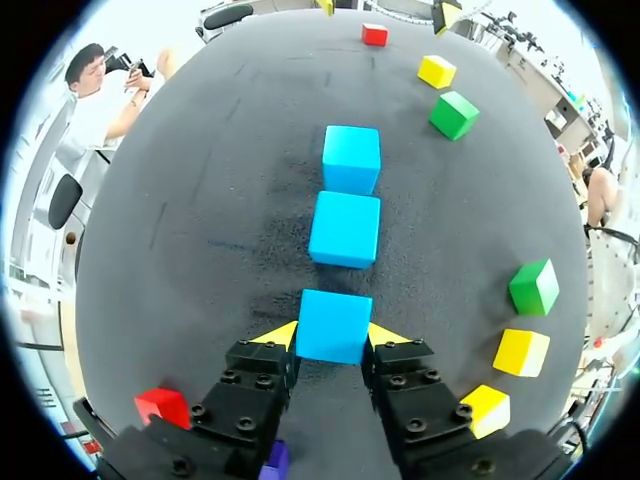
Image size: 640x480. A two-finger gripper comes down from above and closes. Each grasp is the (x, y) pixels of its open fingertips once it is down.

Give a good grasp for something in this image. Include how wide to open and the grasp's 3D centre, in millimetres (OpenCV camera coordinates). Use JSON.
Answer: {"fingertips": [[295, 232], [390, 244]], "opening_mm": 53, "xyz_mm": [7, -4, 115]}

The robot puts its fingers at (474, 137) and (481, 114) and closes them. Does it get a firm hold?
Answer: No

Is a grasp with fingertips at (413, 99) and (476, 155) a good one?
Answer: Yes

